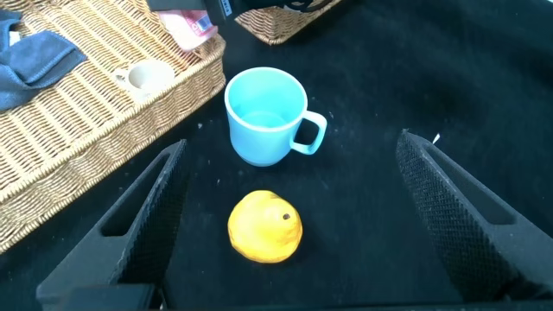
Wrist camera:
1. Hey, how wide's the mug near (265, 96)?
0.079 meters
2. Tell me the width of the yellow pear-like fruit near (265, 230) in the real world.
0.068 meters
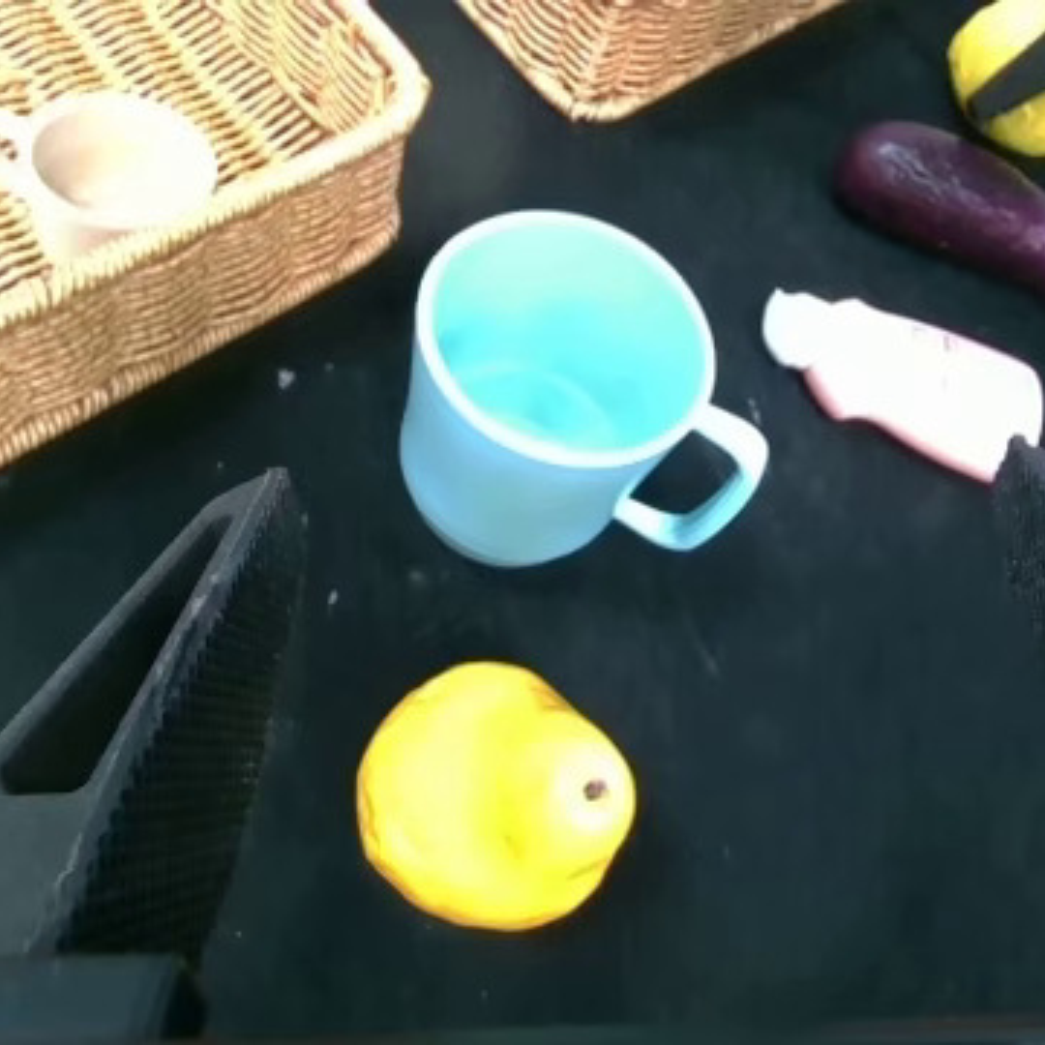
3. Hey, how wide's the light blue mug near (567, 364)?
0.079 meters
